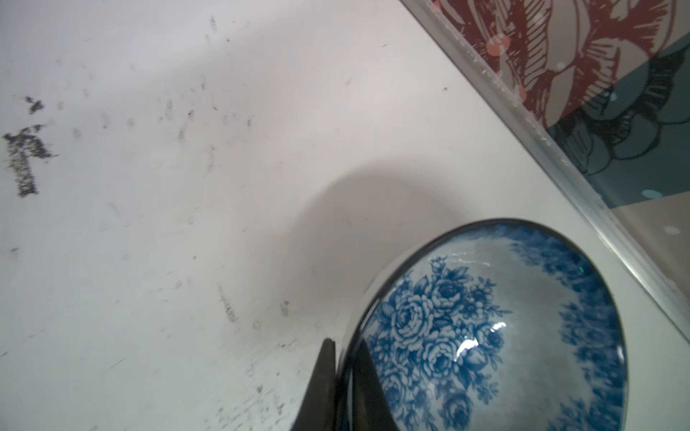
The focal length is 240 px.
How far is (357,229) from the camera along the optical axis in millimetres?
155

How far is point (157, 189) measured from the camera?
154 mm

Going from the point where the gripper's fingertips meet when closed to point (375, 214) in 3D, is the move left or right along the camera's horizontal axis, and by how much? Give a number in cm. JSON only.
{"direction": "right", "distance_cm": 2.1}

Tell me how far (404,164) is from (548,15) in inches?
6.29

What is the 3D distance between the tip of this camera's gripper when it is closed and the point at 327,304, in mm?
50

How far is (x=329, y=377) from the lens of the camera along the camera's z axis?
0.073 m

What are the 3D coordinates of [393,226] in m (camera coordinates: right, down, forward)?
(0.032, 0.009, 0.156)

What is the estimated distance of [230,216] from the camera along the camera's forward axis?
0.501 ft

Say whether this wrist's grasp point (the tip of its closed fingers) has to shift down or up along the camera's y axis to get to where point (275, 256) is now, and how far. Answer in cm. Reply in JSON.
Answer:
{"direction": "up", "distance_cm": 2.5}

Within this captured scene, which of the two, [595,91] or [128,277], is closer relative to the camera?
[128,277]

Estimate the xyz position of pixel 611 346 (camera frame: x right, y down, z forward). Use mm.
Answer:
(119, 56, 108)

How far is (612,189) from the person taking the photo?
0.685 feet

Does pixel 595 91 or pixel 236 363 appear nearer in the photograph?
pixel 236 363

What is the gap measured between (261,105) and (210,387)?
6.51 inches

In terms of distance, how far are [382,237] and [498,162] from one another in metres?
0.098

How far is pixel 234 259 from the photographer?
0.147m

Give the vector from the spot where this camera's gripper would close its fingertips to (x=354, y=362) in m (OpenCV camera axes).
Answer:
(0.005, -0.004, -0.015)

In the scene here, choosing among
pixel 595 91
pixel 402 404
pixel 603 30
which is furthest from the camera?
pixel 595 91

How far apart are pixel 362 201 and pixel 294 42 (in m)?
0.128

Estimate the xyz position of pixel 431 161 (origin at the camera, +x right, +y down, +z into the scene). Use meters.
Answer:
(0.061, -0.033, 0.168)

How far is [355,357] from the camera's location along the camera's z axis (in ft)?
0.265

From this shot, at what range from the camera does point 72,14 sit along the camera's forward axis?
0.181m

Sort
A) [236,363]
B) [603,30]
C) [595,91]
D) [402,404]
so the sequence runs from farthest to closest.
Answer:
1. [595,91]
2. [603,30]
3. [236,363]
4. [402,404]

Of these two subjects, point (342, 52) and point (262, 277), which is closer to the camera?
point (262, 277)

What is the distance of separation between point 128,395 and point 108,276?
2.47 inches

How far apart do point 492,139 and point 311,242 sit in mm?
146

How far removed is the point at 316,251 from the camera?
151 mm
